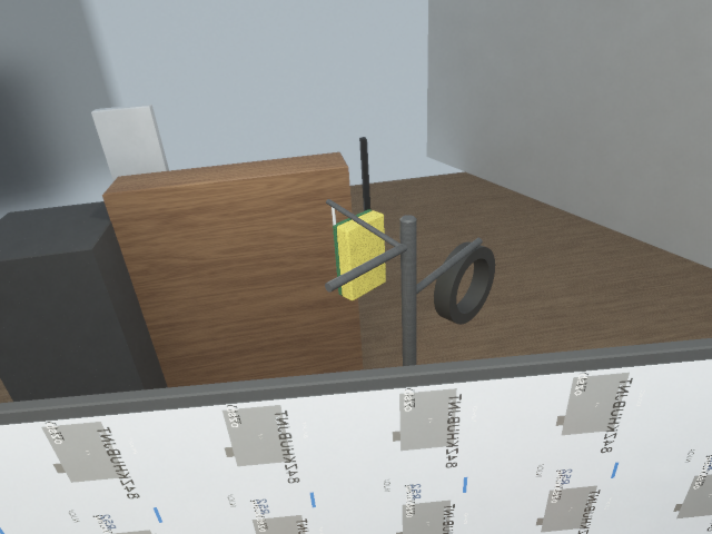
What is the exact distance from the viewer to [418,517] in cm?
30.7

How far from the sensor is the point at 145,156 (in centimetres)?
170.5

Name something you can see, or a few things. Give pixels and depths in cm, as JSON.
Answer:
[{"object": "sponge", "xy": [358, 251], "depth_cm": 56.5}]

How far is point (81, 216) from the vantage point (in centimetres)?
157.5

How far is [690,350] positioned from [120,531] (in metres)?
0.348

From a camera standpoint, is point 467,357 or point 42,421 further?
point 467,357

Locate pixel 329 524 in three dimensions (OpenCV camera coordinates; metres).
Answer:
(-0.017, 0.165, 0.304)

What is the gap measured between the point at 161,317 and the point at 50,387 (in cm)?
39.9

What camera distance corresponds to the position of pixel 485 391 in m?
0.257

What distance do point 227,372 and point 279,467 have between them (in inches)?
67.22

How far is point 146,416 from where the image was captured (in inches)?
9.84

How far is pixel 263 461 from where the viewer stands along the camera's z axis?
0.892 feet

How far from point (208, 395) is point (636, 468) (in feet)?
0.868

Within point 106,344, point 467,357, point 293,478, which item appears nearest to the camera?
point 293,478

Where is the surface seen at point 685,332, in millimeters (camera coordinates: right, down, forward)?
(1679, 331, 2412)

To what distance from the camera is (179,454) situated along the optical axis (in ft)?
0.870

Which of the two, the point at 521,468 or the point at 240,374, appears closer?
the point at 521,468

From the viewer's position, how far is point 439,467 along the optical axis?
28.5 centimetres
